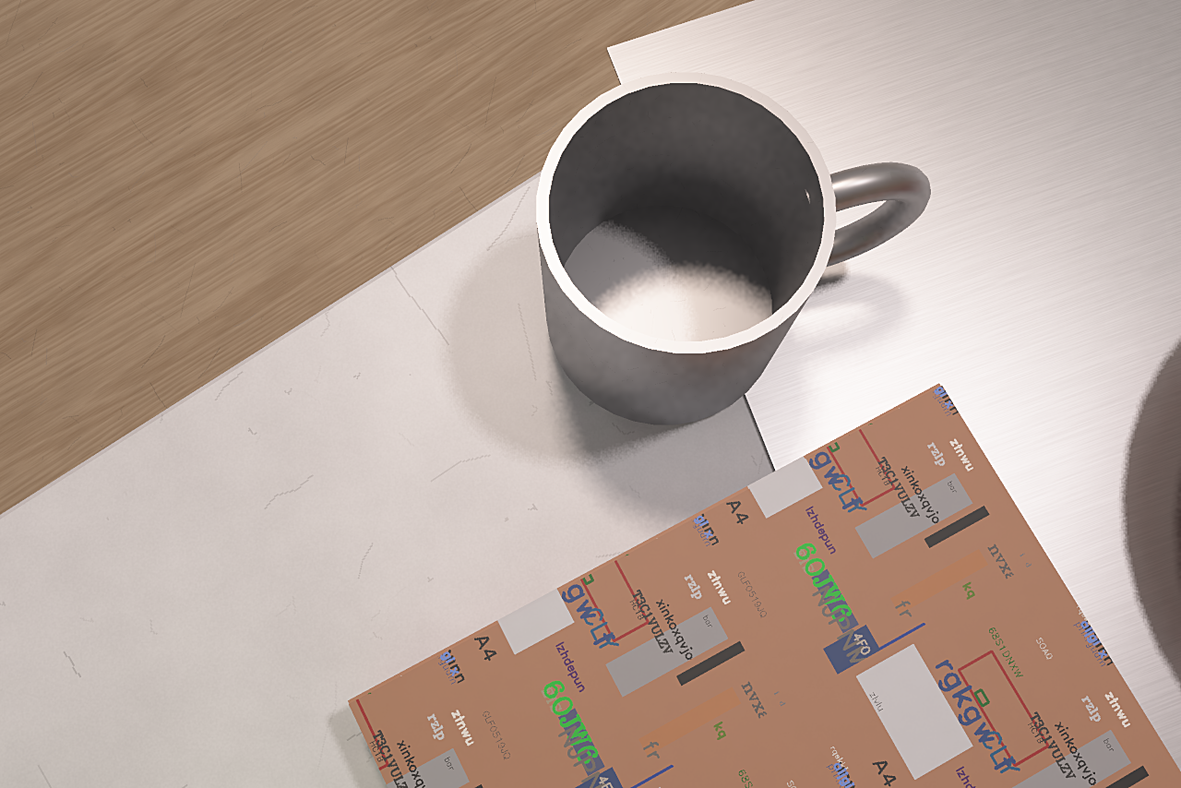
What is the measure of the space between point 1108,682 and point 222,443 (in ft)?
0.878

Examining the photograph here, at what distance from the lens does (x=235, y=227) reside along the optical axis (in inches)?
40.53

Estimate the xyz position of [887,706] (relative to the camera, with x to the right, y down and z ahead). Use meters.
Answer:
(0.081, 0.085, 0.318)

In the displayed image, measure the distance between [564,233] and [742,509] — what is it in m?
0.096

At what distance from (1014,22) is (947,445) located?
0.160 metres

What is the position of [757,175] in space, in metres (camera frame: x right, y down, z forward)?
(0.047, -0.062, 0.331)

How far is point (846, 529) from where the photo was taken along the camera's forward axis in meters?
0.329

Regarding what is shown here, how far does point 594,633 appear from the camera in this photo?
32.2 cm

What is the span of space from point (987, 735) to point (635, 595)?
0.335 feet

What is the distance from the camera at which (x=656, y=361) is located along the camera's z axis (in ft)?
0.955

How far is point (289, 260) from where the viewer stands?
3.356ft

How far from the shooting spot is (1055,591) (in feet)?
1.067

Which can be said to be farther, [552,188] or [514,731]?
[514,731]

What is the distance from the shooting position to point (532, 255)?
0.378m

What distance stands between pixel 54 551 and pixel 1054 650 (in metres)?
0.293

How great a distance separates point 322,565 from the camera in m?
0.355

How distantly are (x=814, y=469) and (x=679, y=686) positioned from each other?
72 millimetres

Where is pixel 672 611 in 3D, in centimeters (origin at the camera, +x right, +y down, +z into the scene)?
(2.3, 6.0, 32.3)

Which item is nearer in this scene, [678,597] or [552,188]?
[552,188]

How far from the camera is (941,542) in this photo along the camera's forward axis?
328 millimetres
